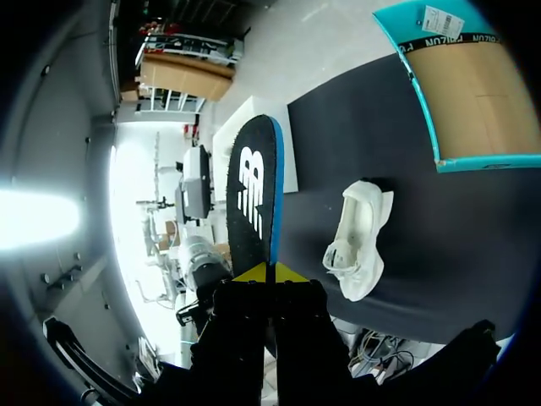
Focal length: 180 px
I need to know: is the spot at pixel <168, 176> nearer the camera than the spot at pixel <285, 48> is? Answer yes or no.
No
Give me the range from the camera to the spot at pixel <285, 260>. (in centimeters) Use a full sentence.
In camera coordinates, the spot at pixel <285, 260> has a depth of 63.4 centimetres.
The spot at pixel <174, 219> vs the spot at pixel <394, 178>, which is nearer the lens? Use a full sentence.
Between the spot at pixel <174, 219> and the spot at pixel <394, 178>, the one closer to the camera is the spot at pixel <394, 178>.
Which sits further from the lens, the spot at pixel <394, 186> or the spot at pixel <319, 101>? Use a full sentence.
Checking the spot at pixel <319, 101> against the spot at pixel <394, 186>, the farther from the camera turns out to be the spot at pixel <319, 101>.
